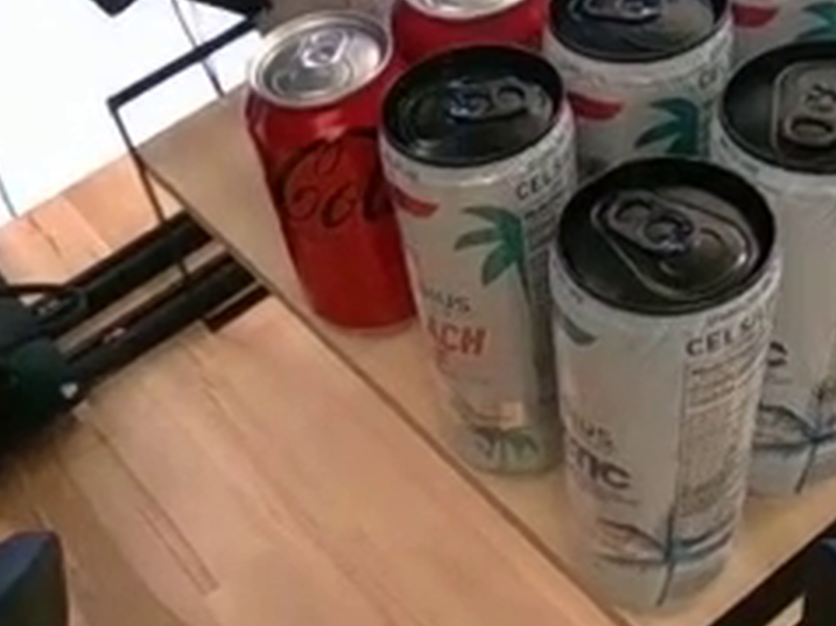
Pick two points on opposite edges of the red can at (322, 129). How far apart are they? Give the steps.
Physical size ≈ 12.4 cm
Endpoints: (314, 15), (337, 322)
Size in the image = √((337 − 314)² + (322 − 15)²) = 308 px
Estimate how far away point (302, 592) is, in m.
0.586
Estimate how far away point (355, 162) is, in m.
0.413
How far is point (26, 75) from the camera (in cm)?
243.8
